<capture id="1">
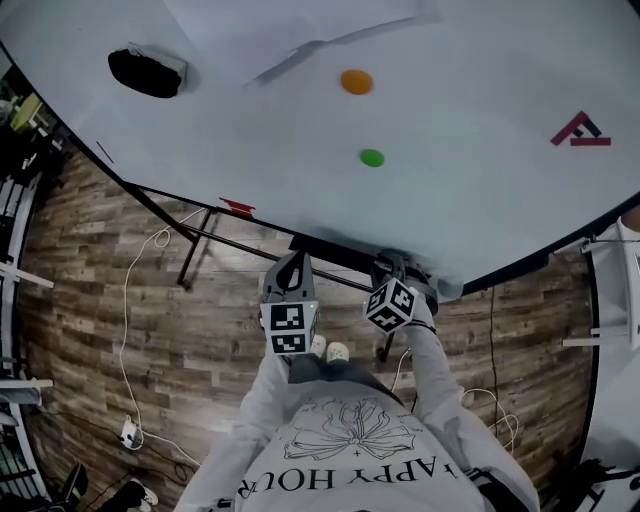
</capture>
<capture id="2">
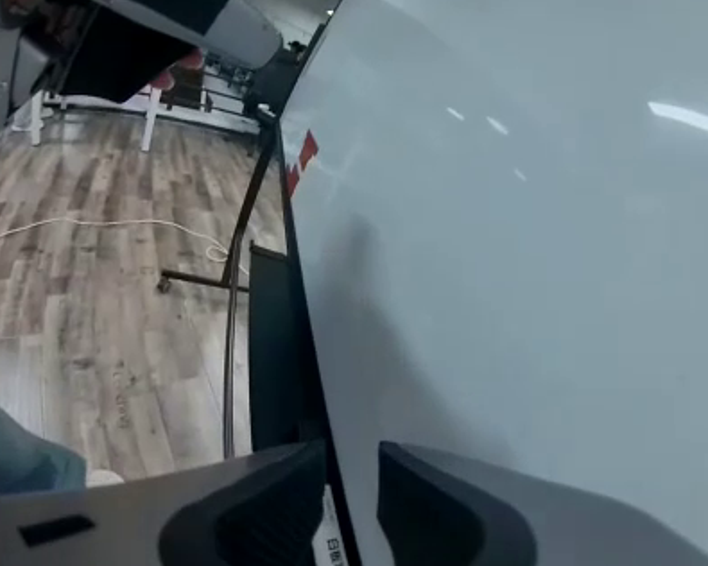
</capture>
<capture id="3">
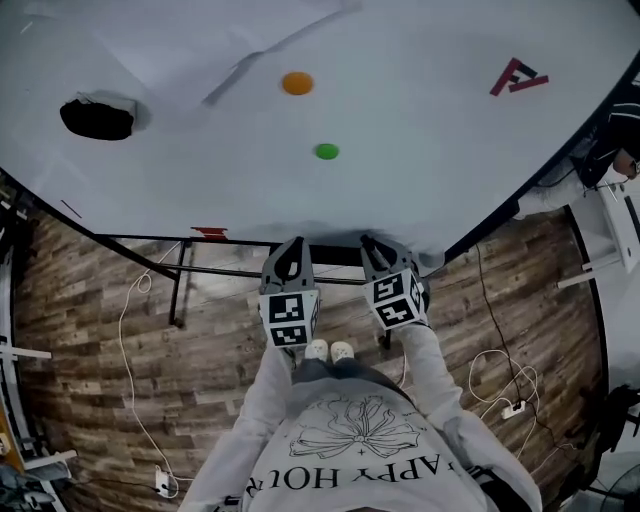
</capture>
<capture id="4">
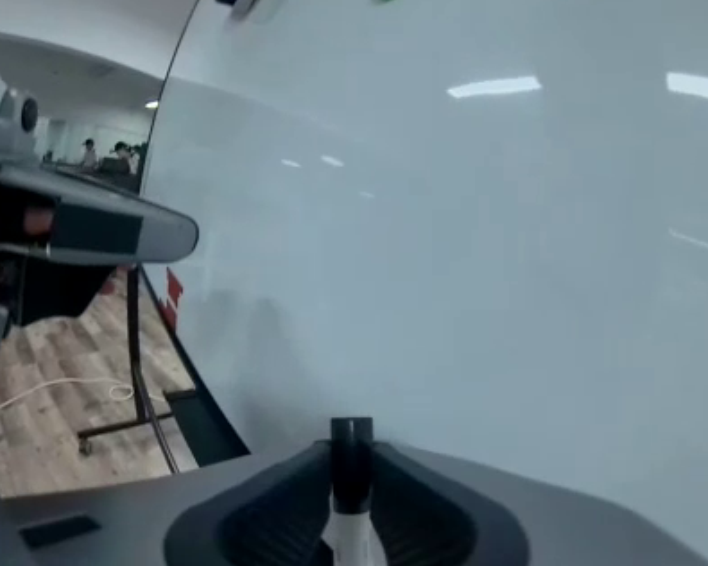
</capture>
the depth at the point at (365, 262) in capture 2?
17.1 cm

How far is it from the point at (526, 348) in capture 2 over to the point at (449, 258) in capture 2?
5.0 cm

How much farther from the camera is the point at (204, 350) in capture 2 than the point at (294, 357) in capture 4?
83.6 cm

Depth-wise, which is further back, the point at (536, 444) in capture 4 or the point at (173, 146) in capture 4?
the point at (173, 146) in capture 4

